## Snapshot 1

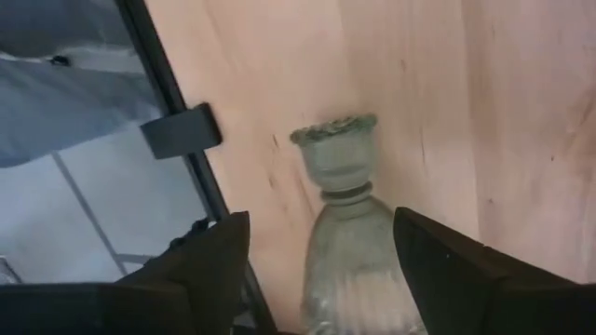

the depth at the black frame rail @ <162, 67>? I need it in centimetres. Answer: 17.4 centimetres
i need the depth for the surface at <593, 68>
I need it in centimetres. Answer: 10.6 centimetres
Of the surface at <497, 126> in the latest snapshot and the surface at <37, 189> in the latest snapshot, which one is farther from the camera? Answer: The surface at <37, 189> in the latest snapshot
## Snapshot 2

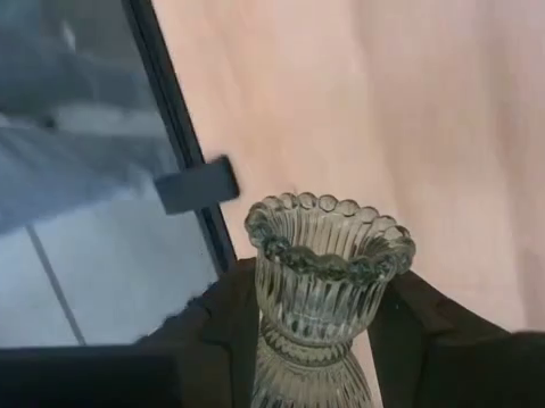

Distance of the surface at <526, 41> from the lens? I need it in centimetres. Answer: 13.5 centimetres
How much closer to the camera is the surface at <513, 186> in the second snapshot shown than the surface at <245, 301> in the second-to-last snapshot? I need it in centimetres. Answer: 8.6 centimetres
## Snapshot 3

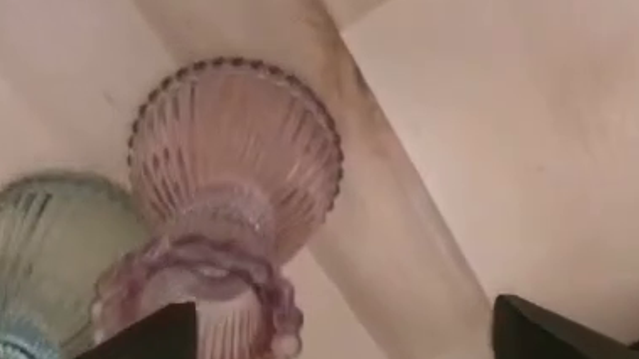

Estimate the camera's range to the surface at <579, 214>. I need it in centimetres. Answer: 19.2 centimetres
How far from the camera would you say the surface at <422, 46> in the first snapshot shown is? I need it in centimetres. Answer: 12.3 centimetres
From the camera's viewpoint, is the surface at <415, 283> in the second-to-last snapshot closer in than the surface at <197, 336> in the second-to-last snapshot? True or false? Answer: False
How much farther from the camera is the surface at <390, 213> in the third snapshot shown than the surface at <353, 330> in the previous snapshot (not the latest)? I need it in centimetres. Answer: 9.8 centimetres
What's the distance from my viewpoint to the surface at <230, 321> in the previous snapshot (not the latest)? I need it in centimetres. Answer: 6.7 centimetres
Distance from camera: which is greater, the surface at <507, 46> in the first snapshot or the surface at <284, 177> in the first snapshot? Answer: The surface at <284, 177> in the first snapshot
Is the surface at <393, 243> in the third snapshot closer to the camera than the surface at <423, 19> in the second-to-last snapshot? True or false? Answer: False
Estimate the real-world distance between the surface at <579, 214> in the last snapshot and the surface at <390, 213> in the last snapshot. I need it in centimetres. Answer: 6.7 centimetres
